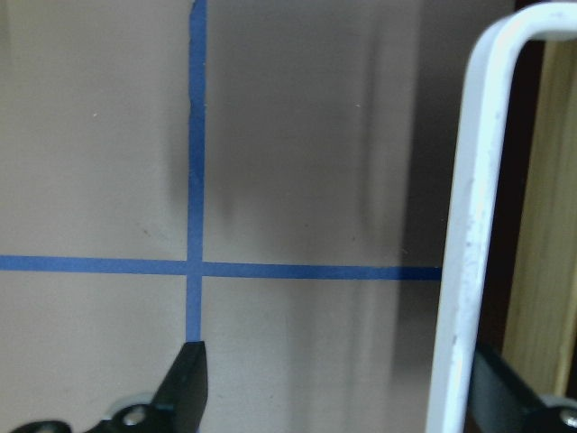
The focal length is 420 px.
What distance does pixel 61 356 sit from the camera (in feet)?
0.933

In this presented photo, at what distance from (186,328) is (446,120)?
233 mm

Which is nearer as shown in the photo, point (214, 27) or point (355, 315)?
point (214, 27)

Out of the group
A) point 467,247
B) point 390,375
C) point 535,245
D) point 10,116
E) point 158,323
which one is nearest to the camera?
point 467,247

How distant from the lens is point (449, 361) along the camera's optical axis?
135mm

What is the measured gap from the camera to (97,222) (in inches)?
10.58

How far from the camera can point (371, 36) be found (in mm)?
275

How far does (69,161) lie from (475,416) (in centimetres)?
25.2

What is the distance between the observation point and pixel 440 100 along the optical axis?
0.292 metres

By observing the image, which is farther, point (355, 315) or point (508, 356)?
point (355, 315)

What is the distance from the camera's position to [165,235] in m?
0.277

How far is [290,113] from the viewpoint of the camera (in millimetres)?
274

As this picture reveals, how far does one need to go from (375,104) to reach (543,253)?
0.505 ft

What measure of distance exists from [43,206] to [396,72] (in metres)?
0.243

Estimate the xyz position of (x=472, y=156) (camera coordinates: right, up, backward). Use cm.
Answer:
(5.6, 1.9, -13.4)

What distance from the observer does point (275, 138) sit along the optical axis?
0.276 metres

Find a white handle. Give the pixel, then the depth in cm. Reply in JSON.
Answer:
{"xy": [473, 225], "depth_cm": 13.3}

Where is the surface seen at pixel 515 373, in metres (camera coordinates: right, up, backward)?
(0.060, -0.043, -0.115)
